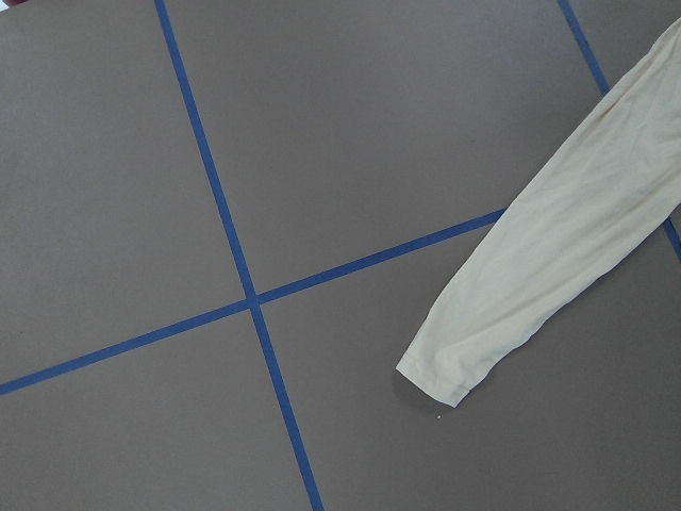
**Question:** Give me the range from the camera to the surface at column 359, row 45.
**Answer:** 51.9 centimeters

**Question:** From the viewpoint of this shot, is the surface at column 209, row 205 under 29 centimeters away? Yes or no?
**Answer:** no

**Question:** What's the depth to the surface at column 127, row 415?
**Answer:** 47.2 centimeters

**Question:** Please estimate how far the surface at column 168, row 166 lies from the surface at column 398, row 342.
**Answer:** 29.3 centimeters

